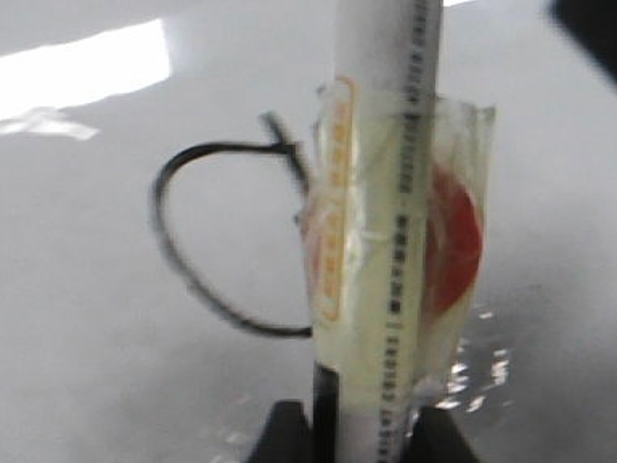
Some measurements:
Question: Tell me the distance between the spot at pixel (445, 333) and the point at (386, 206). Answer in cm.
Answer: 2.8

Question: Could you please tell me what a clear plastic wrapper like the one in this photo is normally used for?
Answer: Packaging and protecting items

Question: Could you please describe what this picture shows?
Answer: A blurry close-up shows a long, pale, printed tube-like object held upright in front of a clear plastic wrapper with something red in it, with a loop of thin black cord on a shiny grey-white surface behind.

